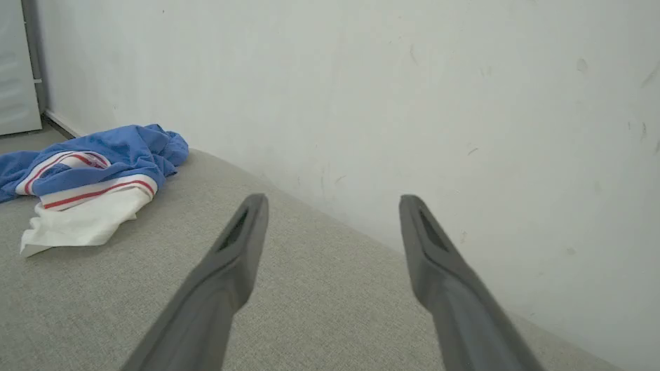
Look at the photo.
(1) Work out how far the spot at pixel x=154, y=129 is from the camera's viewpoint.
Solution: 19 inches from the camera.
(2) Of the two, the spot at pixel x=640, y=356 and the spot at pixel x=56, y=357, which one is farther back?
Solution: The spot at pixel x=640, y=356 is further away.
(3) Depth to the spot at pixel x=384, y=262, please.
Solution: Looks like 16 inches.
